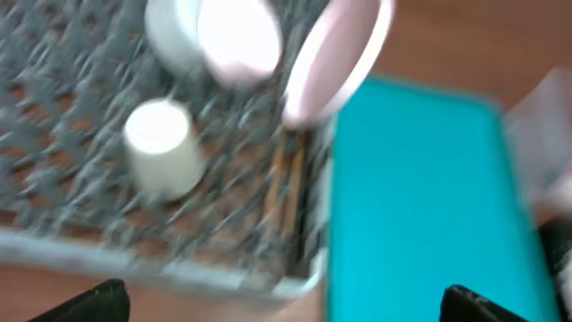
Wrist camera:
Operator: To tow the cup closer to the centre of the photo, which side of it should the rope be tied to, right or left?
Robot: Right.
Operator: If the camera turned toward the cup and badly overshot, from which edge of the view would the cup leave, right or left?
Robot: Right.
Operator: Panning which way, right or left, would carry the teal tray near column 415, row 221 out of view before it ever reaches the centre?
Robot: Left.
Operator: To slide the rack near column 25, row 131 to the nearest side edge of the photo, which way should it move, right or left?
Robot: Left.
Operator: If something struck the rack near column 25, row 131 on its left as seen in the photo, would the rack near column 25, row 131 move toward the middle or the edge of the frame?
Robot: The middle.
